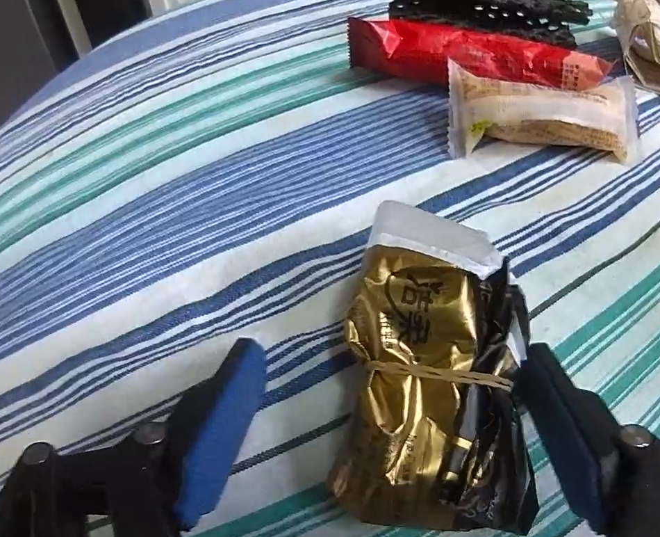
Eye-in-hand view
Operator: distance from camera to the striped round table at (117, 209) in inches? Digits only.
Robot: 6.7
